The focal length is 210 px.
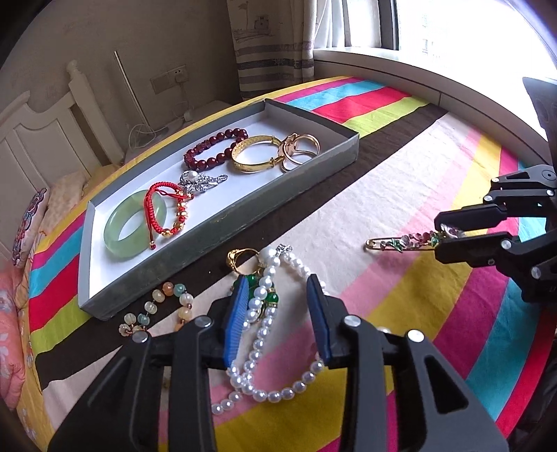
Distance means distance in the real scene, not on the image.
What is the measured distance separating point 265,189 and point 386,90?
40.9cm

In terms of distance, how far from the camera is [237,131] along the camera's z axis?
260 mm

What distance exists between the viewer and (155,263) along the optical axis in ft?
0.43

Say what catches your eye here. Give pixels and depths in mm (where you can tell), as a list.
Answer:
- pastel bead bracelet (163, 306)
- flower brooch pin (407, 241): 125 mm
- grey tray (222, 222): 147 mm
- gold ring (240, 259)
- white pearl necklace (260, 333)
- window sill (400, 73)

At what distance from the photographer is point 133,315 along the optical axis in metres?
0.13

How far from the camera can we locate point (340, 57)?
429mm

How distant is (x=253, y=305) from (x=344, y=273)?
0.06 metres

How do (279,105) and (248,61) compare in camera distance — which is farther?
(248,61)

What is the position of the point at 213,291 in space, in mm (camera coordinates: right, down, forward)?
(-45, 44, 140)

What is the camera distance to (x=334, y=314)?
83mm

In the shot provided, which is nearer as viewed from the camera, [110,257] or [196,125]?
[110,257]

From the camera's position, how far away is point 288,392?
0.09 metres

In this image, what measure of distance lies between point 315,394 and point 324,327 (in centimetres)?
5.5

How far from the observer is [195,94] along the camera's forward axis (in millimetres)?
822

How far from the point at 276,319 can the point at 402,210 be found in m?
0.13

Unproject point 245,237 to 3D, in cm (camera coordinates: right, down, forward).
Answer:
(-2.5, 0.7, 16.4)

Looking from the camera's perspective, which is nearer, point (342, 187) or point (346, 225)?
point (346, 225)

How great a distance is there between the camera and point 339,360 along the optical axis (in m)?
0.06
